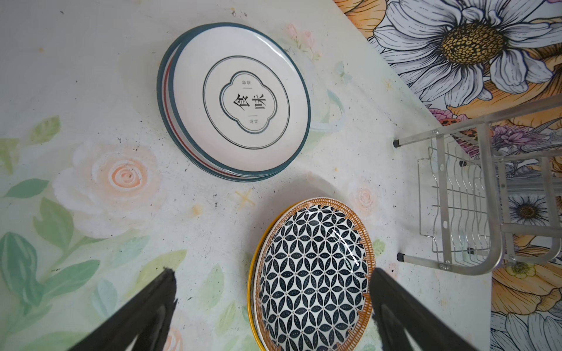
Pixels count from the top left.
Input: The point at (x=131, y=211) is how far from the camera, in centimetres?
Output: Roughly 21.6 cm from the viewpoint.
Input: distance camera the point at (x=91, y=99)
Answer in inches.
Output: I'd estimate 8.4 in.
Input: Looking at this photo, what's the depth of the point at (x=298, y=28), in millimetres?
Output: The depth is 361 mm.
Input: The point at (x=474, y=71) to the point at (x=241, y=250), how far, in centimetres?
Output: My estimate is 59.3 cm.
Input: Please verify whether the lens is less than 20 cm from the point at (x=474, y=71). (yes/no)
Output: No
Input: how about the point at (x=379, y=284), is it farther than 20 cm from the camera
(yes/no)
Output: No
